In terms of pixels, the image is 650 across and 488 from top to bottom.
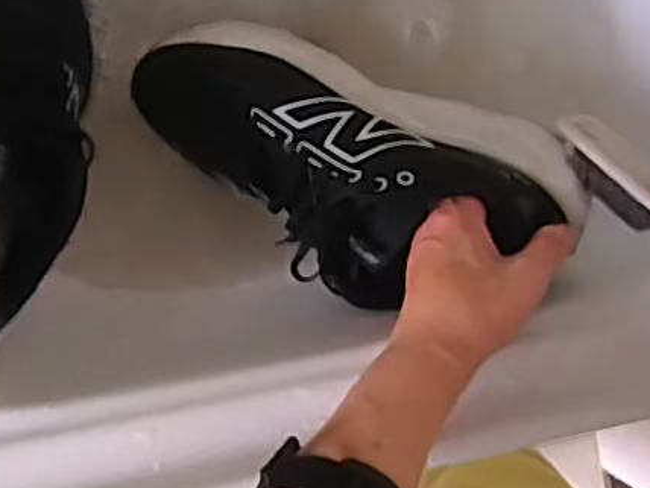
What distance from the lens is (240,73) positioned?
1.769ft

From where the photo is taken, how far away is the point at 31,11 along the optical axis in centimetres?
49.7

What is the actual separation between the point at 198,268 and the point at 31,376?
0.115 meters

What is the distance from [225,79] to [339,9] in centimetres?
8.8

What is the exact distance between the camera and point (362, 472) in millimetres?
369

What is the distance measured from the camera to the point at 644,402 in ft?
1.619

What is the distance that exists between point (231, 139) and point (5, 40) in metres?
0.142

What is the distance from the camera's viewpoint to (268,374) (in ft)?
1.607

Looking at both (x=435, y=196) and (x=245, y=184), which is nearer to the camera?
(x=435, y=196)

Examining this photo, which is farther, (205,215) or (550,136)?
(205,215)

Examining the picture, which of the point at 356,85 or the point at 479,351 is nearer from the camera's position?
the point at 479,351

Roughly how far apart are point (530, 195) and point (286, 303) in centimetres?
16.4

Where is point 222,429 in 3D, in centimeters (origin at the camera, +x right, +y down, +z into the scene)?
(-5.3, 9.5, 47.0)

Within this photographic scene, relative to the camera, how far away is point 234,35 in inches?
20.80

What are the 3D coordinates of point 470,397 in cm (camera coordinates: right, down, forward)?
(8.4, 8.8, 51.9)

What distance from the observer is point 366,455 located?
0.381m

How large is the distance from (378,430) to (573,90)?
299 mm

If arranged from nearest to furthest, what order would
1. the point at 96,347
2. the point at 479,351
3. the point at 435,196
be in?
the point at 479,351 < the point at 435,196 < the point at 96,347

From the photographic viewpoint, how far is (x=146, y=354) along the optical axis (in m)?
0.556

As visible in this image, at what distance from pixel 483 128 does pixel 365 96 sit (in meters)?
0.071

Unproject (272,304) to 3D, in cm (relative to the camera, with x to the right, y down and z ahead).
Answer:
(-3.2, 3.7, 55.7)

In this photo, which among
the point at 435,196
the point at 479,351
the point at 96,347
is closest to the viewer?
the point at 479,351

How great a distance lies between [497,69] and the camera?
57.9cm
